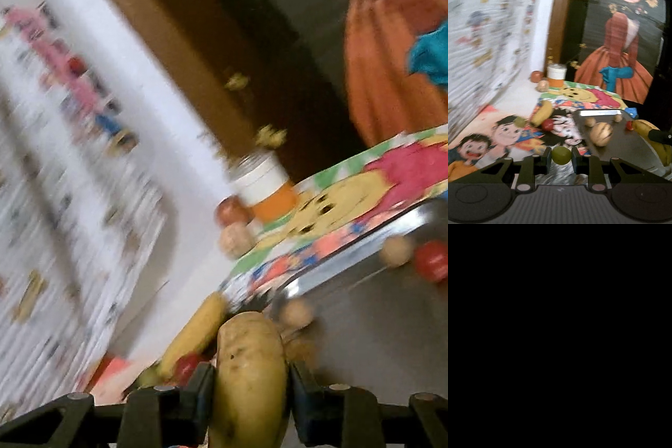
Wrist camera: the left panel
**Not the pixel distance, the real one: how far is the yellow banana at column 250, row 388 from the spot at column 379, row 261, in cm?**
26.2 cm

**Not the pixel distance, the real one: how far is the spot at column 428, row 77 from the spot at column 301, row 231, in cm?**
46.0 cm

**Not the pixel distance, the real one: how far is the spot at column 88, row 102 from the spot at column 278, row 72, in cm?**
42.3 cm

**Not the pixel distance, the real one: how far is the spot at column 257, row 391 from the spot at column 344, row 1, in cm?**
79.2 cm

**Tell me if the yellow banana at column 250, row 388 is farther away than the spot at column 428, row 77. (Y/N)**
N

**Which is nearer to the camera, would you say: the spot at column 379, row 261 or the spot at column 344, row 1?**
the spot at column 379, row 261

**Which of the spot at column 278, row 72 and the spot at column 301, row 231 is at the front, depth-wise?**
the spot at column 301, row 231

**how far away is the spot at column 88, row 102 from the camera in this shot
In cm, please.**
62.3 cm

